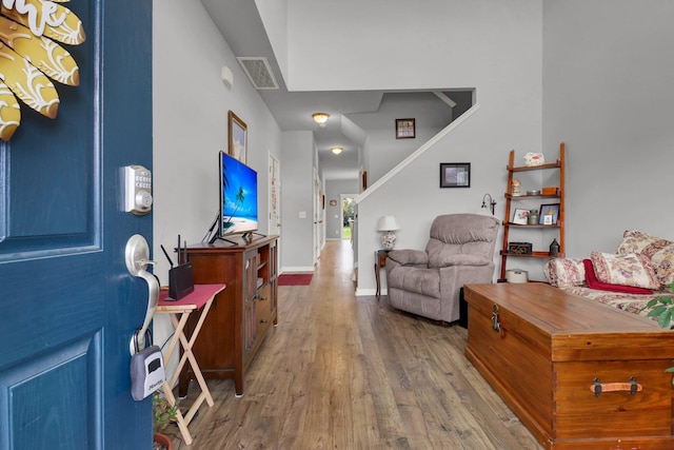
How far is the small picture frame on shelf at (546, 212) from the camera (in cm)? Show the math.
Edges: (550, 203), (550, 224)
Real size ≈ 24.5 cm
Apparent size = 224 - 203 = 21 px
Focal length ≈ 340 px
Distance from the camera = focal length * real size / apparent size = 340 * 24.5 / 21 = 396.7 cm
